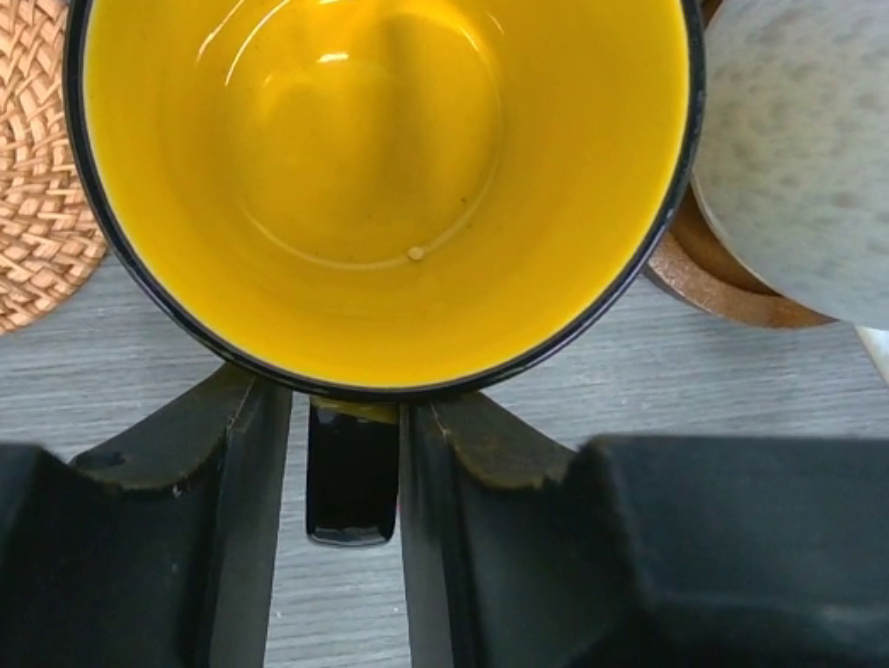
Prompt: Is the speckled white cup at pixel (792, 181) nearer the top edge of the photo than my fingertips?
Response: Yes.

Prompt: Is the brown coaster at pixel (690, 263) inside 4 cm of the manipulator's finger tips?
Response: No.

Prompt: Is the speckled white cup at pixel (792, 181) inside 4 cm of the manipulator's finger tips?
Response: No.

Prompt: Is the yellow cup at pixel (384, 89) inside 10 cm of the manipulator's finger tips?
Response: Yes.

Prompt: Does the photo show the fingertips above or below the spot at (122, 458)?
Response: Above.

